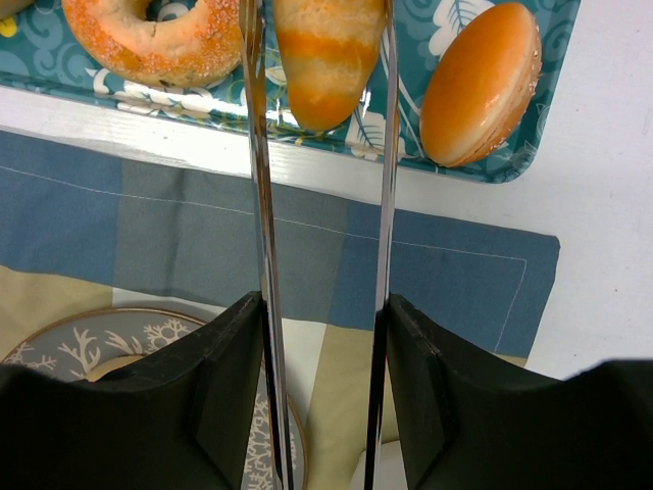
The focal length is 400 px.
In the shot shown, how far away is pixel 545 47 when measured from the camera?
23.1cm

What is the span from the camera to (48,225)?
241 millimetres

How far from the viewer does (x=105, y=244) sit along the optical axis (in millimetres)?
244

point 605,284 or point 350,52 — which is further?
point 605,284

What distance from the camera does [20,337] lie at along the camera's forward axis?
254mm

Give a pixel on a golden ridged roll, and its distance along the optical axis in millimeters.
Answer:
(324, 51), 198 millimeters

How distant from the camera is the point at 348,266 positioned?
25.3 centimetres

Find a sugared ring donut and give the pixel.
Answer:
(153, 41)

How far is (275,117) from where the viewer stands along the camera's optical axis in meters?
0.236

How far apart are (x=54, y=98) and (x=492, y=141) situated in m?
0.245

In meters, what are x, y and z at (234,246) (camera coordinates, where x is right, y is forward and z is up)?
(-0.055, 0.249, -0.002)

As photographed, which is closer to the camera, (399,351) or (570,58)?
(399,351)

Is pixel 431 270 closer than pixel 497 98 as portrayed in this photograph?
No

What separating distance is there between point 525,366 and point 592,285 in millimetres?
70

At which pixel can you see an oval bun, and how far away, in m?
(480,82), 0.191 m

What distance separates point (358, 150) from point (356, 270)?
0.073 meters

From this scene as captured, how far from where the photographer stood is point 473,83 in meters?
0.193

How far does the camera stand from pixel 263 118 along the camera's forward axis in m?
0.236

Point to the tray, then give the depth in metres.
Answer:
(413,71), 0.233 metres

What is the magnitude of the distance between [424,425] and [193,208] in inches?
7.76

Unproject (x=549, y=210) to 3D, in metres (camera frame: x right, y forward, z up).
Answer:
(0.144, 0.253, 0.021)
